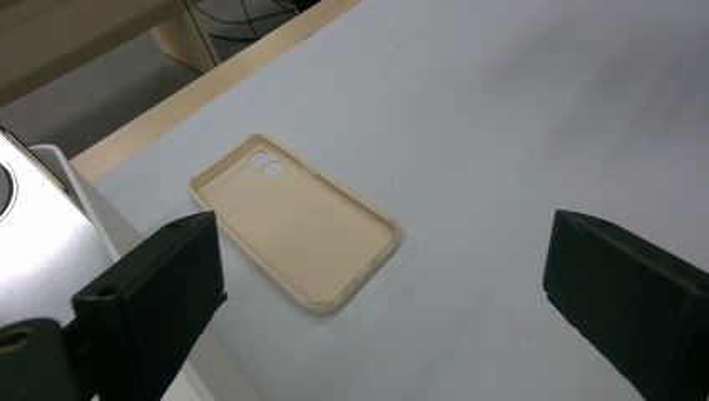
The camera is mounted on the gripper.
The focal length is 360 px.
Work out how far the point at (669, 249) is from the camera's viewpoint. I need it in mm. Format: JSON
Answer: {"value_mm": 211}
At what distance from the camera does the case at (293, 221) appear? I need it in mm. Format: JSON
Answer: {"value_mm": 265}
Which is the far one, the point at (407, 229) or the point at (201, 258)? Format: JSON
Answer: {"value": "point at (407, 229)"}
